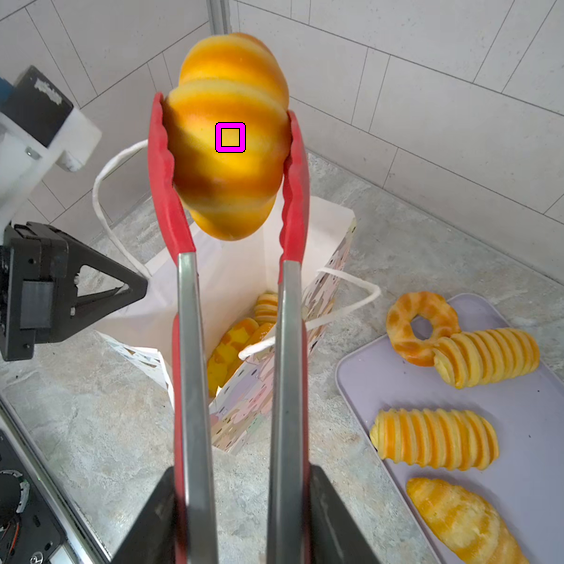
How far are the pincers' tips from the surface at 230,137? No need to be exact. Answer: 4 in
